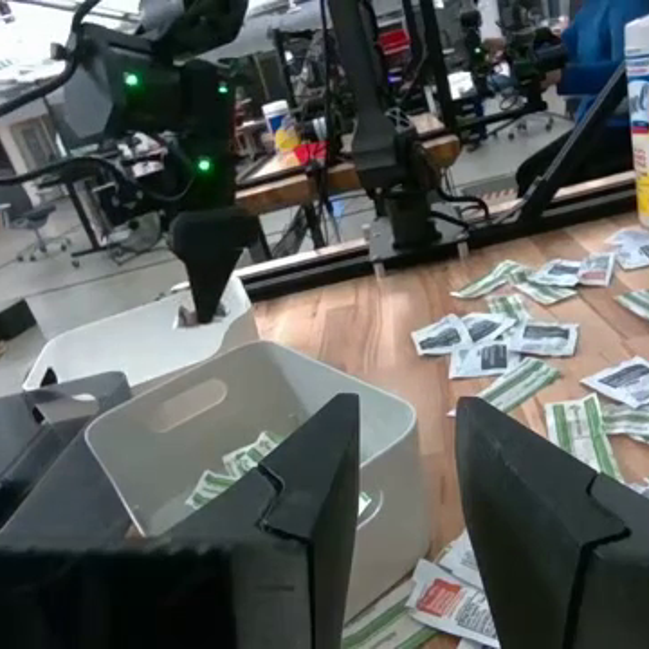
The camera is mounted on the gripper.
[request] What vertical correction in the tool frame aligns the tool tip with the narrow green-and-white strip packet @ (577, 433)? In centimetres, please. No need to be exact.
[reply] 13 down
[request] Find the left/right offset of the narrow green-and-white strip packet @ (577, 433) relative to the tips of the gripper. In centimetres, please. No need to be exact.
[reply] 13 right
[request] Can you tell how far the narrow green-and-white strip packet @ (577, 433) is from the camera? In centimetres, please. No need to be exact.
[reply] 37
